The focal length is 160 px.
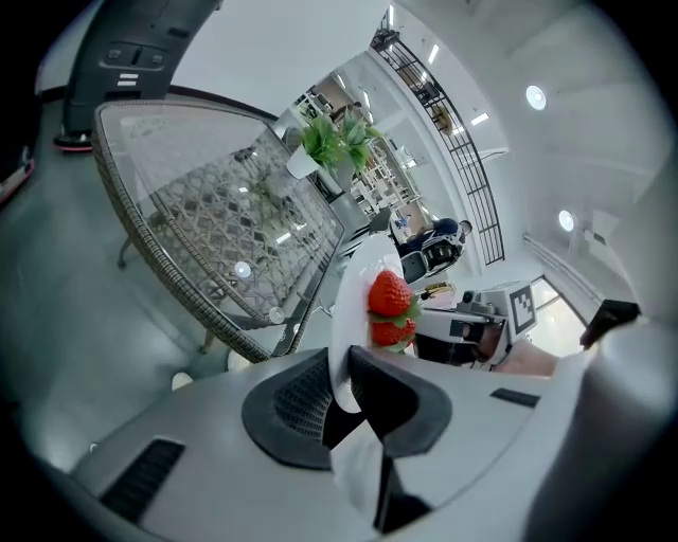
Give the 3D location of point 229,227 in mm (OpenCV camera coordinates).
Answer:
(-206, -80, 255)

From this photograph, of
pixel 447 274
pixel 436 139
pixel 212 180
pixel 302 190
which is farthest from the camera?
pixel 447 274

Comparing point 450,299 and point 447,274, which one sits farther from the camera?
point 447,274

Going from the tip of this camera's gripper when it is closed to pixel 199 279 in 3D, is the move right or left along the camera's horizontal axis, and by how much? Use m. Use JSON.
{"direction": "left", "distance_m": 0.206}

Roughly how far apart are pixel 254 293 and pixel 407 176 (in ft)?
16.495

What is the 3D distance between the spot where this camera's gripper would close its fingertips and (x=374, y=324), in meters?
0.036

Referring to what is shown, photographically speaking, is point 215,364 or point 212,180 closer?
point 212,180

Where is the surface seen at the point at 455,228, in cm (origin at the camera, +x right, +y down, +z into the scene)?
(121.1, -45.0, 145.7)

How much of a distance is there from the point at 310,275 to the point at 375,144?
4.928 m

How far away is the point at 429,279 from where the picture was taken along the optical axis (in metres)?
4.931

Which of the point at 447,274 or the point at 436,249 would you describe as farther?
the point at 447,274

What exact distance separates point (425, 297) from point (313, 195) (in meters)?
5.138

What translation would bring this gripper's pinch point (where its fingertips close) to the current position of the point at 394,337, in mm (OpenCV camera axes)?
(41, 8, 25)

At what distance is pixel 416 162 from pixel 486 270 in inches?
166.35

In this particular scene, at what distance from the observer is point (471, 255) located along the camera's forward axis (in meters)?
4.268

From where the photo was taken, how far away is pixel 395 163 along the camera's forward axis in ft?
12.658

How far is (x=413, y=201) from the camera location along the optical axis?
4.251 meters

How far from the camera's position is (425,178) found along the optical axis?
12.832ft

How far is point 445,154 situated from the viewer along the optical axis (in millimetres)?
3273

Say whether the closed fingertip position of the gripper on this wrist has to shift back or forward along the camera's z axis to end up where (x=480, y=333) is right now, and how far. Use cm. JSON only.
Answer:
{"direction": "forward", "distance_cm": 4.1}

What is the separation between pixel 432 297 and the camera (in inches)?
178.92

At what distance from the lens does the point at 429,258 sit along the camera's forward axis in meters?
1.619

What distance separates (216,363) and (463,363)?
2.966 ft

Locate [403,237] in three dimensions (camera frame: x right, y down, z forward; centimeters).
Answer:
(85.3, -45.0, 208.2)

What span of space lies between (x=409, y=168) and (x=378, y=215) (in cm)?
290.6

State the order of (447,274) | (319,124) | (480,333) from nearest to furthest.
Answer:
(480,333)
(319,124)
(447,274)

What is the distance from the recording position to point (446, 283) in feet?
15.284
